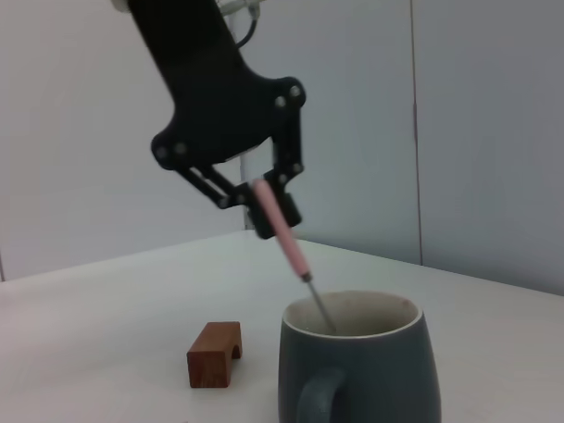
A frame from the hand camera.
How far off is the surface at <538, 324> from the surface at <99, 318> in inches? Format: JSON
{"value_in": 17.1}
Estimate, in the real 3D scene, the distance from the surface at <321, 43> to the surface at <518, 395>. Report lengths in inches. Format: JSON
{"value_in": 21.8}
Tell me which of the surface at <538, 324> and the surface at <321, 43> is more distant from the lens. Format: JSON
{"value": "surface at <321, 43>"}
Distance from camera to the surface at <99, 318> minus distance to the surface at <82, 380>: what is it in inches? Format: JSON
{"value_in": 5.8}
